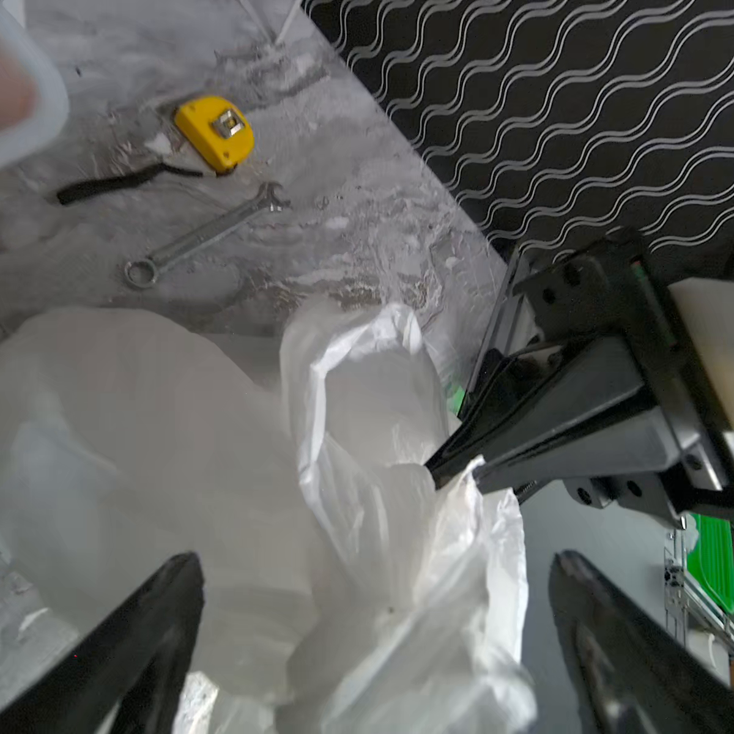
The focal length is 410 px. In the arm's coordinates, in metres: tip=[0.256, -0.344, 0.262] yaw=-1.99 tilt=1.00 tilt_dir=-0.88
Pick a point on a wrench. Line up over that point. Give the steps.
Wrench: pixel (143, 271)
Spot straight below the gripper: (169, 546)
Gap right in the picture ≈ -0.050 m
Gap up in the picture ≈ 0.184 m
Picture right, in the arm's axes = (cos(yaw), sin(yaw)) = (cos(-1.99), sin(-1.99)) = (-0.407, -0.913)
Picture up, in the arm's axes = (-sin(yaw), cos(yaw)) = (0.913, -0.407)
Move = gap right · picture right + gap up · picture up = -0.050 · (-0.407, -0.913) + 0.184 · (0.913, -0.407) = (0.188, -0.029) m
Target = tip + move = (0.256, -0.344) + (0.188, -0.029) = (0.444, -0.373) m
Length of the move = √(0.188² + (-0.029)²) = 0.190 m
Lined up to begin with (within 0.02 m)? 0.190 ≥ 0.02, so no
